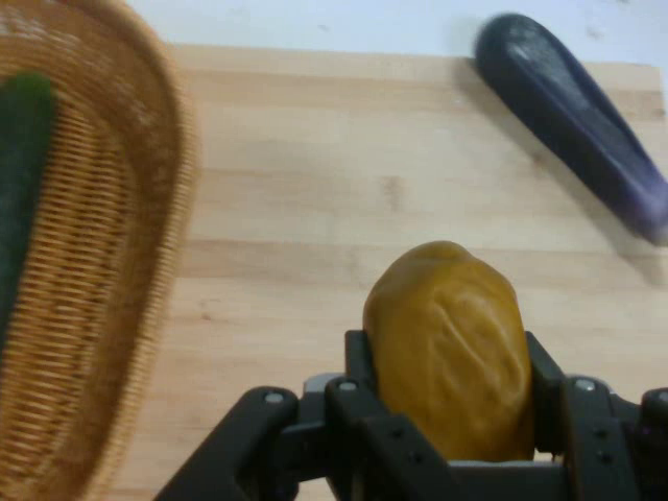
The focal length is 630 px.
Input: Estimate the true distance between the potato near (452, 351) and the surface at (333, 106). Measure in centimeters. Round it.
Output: Approximately 30 cm.
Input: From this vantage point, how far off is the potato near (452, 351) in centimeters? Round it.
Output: Approximately 15 cm.
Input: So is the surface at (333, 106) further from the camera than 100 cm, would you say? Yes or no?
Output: No.
